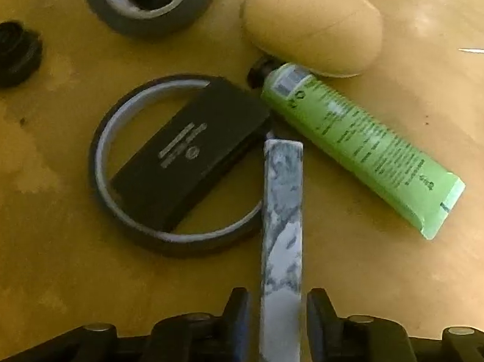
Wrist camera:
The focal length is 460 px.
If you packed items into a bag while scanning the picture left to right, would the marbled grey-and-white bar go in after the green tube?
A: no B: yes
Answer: A
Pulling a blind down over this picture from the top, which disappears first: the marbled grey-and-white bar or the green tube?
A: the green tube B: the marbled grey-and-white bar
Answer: A
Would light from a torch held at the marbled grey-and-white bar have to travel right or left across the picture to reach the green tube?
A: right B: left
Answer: A
